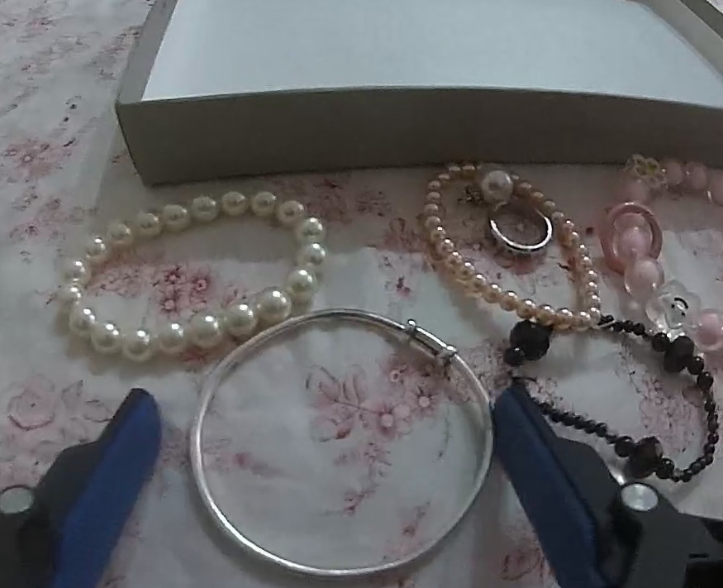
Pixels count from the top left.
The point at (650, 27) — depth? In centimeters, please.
26.2 cm
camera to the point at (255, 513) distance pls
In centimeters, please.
10.7 cm
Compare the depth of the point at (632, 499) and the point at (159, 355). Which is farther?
the point at (159, 355)
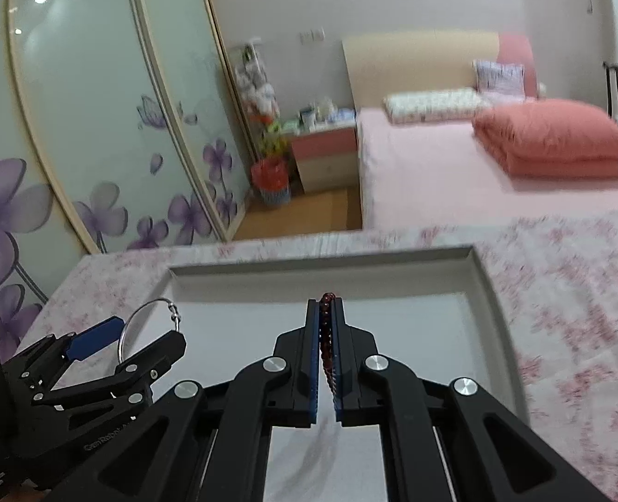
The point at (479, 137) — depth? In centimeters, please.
113.0 cm
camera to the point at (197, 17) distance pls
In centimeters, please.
137.9 cm
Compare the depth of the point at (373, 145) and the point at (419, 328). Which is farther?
the point at (373, 145)
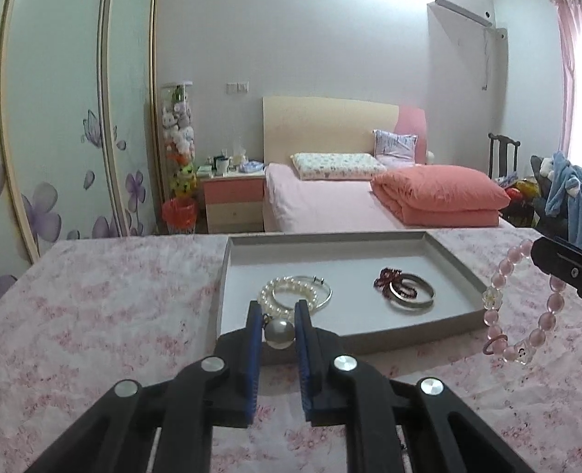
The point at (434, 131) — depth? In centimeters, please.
240.4 cm
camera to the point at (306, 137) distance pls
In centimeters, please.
220.7 cm
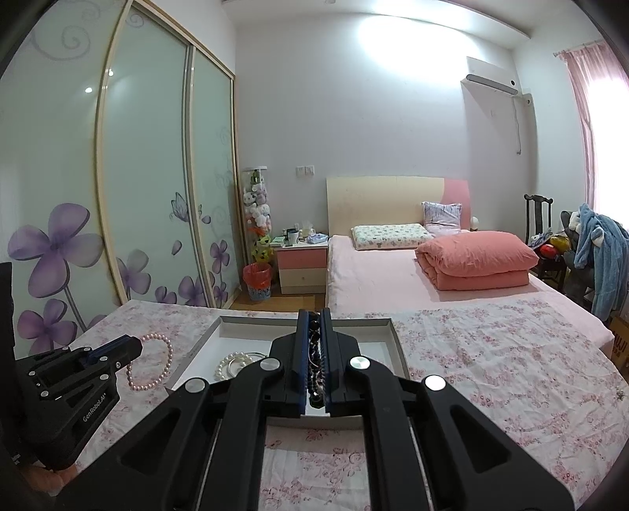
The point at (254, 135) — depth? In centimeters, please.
216.7 cm
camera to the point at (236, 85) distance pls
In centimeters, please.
201.4 cm
